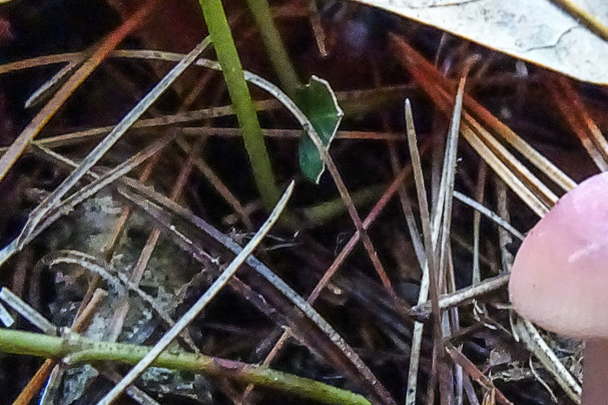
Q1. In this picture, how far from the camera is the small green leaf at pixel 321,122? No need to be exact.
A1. 11 cm.

